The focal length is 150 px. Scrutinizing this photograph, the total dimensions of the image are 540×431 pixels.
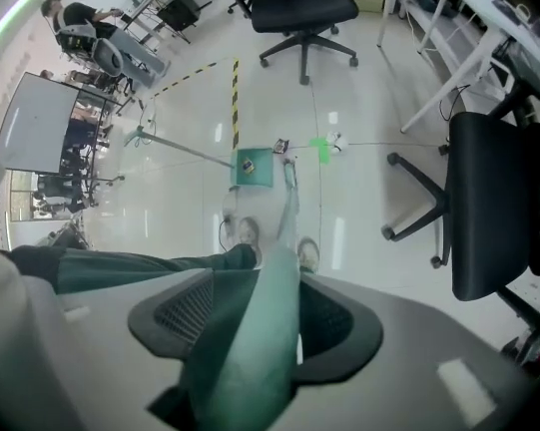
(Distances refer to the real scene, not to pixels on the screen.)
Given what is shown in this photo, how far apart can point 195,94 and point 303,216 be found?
4.672 ft

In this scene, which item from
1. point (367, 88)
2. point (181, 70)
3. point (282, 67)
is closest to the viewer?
point (367, 88)

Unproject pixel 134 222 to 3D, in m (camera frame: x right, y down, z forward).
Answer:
(-1.629, 0.130, 1.413)

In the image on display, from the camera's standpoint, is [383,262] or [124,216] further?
[124,216]

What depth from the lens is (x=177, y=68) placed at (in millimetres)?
1087

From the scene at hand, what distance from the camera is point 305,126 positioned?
0.81m

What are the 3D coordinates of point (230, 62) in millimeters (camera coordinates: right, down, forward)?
(-316, -1332, 900)

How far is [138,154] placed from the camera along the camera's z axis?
1.32 m

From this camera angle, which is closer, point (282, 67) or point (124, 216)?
point (282, 67)

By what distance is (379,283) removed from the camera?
75.8 centimetres

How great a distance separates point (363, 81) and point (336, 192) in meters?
0.75

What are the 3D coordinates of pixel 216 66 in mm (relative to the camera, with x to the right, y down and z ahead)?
(-463, -1363, 940)

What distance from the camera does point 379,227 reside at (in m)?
0.74

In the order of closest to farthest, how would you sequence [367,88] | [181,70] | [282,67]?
[367,88], [282,67], [181,70]

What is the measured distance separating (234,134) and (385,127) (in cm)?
96.5

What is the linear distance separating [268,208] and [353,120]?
73.4 centimetres

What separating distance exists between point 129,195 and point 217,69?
178.0 cm

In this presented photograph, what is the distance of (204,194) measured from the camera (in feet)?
3.44

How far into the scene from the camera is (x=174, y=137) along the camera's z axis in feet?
3.67

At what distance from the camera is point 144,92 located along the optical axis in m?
1.29

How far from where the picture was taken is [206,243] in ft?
3.53

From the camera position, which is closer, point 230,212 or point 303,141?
point 303,141

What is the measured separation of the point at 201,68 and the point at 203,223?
5.029 feet
